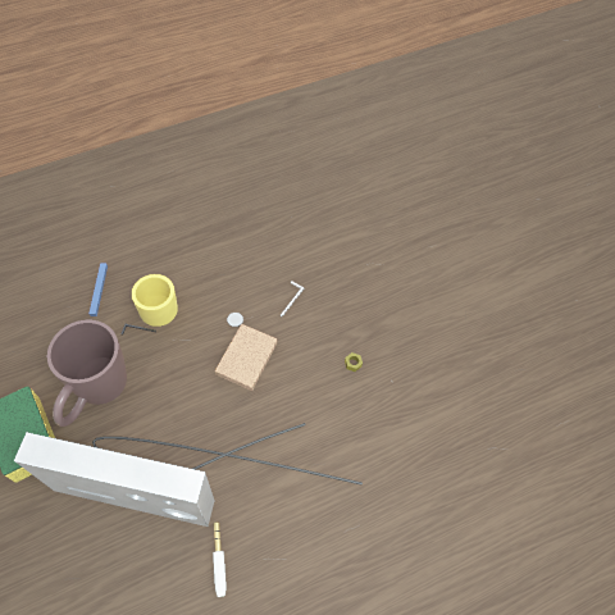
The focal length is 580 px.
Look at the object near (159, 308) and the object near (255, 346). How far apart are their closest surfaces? 8.5 cm
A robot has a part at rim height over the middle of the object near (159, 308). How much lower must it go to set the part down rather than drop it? 4.1 cm
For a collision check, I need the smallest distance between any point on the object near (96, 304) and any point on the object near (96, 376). 5.9 cm
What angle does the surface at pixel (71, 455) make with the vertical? 90 deg
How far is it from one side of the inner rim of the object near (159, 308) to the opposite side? 4.3 cm
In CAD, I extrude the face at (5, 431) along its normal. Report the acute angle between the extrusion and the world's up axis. 0 deg
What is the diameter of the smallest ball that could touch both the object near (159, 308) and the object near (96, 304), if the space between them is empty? 5.3 cm
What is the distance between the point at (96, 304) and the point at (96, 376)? 15.8 cm
